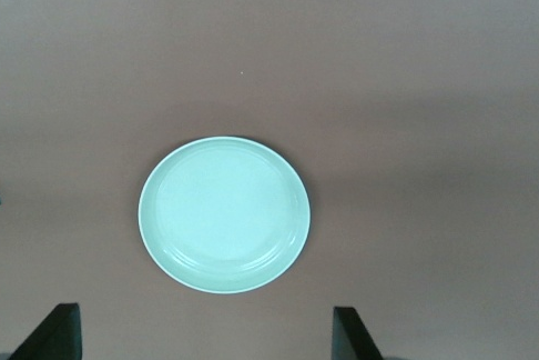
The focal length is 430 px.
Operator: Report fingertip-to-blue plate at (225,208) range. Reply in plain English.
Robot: About 35.2 cm from the blue plate.
